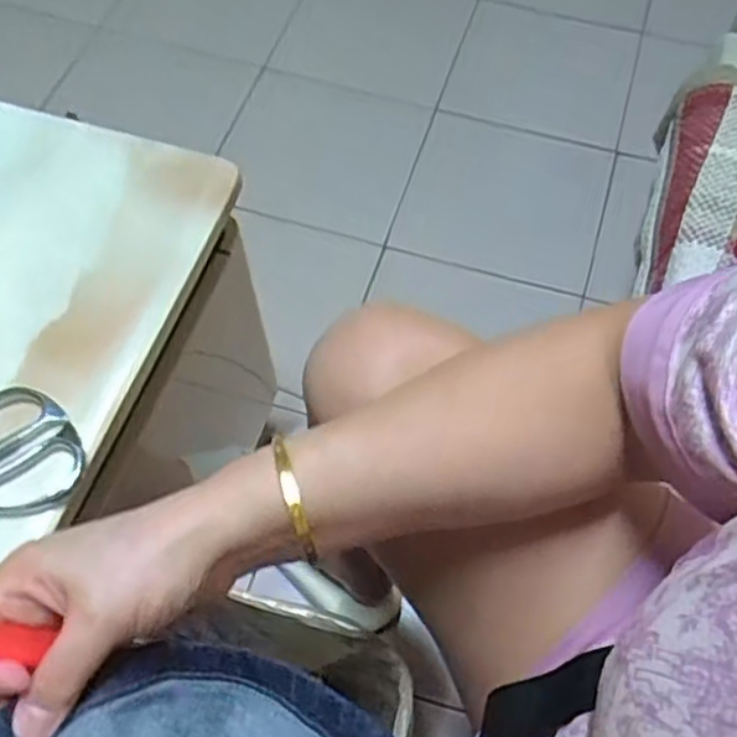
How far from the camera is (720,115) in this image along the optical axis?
2.576 ft

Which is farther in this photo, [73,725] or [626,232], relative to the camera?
[626,232]

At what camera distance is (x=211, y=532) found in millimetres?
353

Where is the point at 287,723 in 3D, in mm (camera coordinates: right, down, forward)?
(-37, 165, 352)

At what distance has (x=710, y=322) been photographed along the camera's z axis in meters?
0.323

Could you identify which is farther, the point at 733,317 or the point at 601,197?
the point at 601,197

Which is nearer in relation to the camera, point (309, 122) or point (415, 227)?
point (309, 122)

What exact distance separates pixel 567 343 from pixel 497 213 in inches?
45.97

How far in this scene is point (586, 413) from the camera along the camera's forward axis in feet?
1.236

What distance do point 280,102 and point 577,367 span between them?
1.190 metres

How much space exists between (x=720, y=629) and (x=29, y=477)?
0.424m

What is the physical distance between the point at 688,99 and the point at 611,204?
0.592 m

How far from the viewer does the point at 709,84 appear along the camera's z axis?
2.608 ft

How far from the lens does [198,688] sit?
0.368 metres

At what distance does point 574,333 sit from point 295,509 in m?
0.166

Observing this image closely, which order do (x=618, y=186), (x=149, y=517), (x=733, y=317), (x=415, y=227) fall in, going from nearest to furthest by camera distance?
(x=733, y=317)
(x=149, y=517)
(x=618, y=186)
(x=415, y=227)

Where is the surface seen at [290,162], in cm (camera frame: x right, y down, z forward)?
(-14.6, -38.8, 156.9)

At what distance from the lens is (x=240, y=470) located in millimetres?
374

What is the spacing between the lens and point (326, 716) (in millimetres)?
337

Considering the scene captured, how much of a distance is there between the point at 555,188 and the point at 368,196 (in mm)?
389

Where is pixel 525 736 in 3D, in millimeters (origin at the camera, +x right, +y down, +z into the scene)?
(84, 196, 397)

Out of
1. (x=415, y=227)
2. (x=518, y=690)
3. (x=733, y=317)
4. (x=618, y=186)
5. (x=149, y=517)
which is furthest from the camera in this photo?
(x=415, y=227)

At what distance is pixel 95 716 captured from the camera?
13.03 inches
